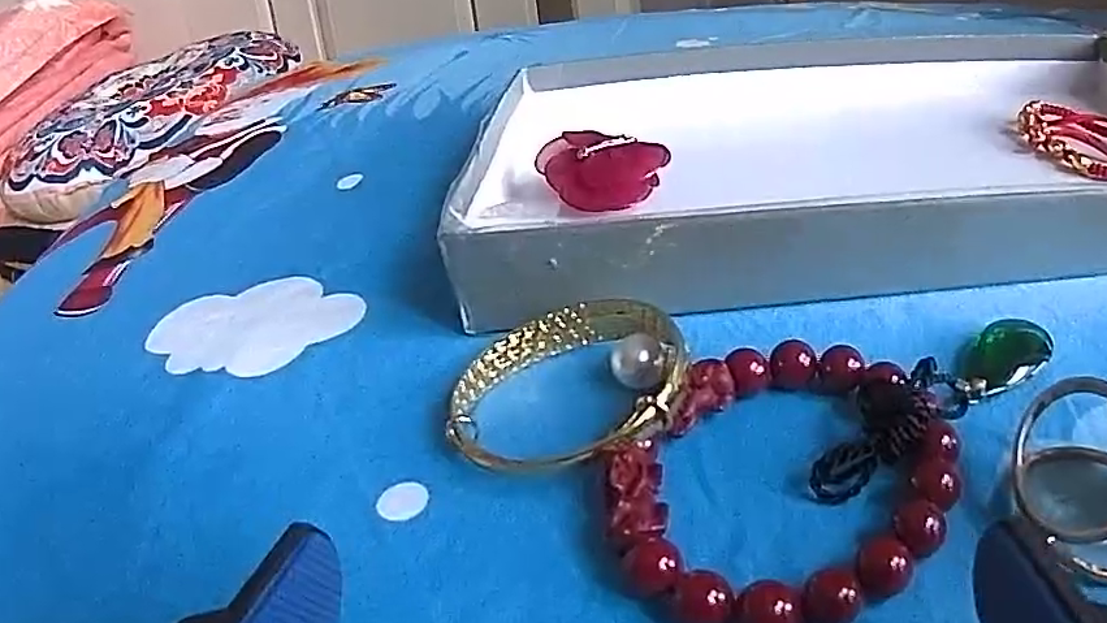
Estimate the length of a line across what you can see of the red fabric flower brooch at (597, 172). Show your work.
True span ≈ 4.4 cm
Edge pixels: (537, 166), (658, 178)
Span in the image = √((658 - 537)² + (178 - 166)²) = 122 px
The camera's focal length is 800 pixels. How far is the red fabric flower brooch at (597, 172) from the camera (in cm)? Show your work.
Depth = focal length · true span / span in the image = 800 · 4.4 / 122 = 28.9 cm
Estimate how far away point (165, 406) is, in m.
0.215
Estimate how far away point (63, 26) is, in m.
0.908
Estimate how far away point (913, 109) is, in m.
0.343
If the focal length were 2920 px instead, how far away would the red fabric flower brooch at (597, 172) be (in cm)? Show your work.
Depth = focal length · true span / span in the image = 2920 · 4.4 / 122 = 105.3 cm
